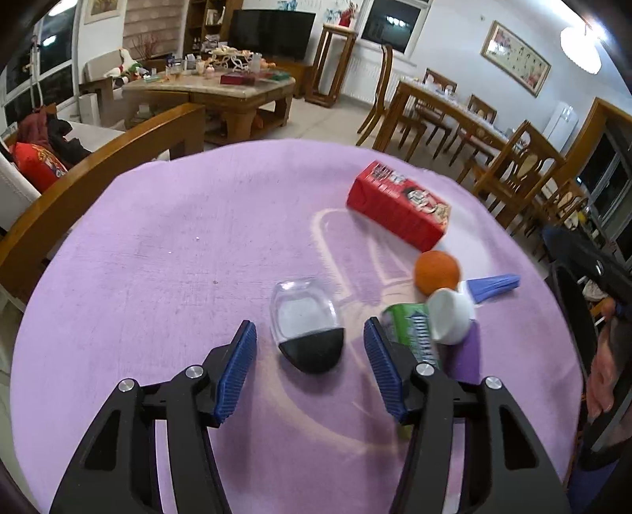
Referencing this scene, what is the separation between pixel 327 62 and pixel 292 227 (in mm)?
3575

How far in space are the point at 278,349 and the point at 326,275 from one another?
58 mm

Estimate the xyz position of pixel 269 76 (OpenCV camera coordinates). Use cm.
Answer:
(-33.4, -148.2, 149.4)

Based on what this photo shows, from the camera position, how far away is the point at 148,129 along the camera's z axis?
54.6 centimetres

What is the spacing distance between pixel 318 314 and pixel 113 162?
0.728m

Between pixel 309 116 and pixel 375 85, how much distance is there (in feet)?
4.146

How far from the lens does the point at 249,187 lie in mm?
194

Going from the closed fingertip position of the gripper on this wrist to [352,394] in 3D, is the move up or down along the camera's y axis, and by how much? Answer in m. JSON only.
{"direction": "down", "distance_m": 0.035}

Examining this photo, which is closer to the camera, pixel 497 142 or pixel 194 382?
pixel 194 382

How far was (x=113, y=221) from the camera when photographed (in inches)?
5.64

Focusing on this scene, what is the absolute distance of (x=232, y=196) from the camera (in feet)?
0.601

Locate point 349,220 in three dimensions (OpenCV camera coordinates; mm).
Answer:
(31, -36, 195)

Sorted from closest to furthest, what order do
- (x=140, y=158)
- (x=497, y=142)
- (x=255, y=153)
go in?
(x=255, y=153), (x=140, y=158), (x=497, y=142)

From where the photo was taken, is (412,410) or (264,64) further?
(264,64)

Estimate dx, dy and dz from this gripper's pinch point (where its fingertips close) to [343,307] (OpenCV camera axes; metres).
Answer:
(0.020, -0.008, 0.018)

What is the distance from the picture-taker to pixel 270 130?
77.03 inches

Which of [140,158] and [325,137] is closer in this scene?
[140,158]

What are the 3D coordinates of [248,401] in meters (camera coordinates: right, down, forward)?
(-0.031, 0.067, 0.105)

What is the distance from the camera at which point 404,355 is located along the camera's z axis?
84mm

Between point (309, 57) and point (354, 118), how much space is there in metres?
1.099

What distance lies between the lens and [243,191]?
189mm

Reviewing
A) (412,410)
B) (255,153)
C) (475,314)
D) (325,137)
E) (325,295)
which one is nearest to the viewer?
(412,410)

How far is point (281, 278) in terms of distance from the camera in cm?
15.1

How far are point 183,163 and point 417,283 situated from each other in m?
0.229

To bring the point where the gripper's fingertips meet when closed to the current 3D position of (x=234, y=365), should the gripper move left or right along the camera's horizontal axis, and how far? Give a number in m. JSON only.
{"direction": "left", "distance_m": 0.029}

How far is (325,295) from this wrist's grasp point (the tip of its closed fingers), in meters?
0.020

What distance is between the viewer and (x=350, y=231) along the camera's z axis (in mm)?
189
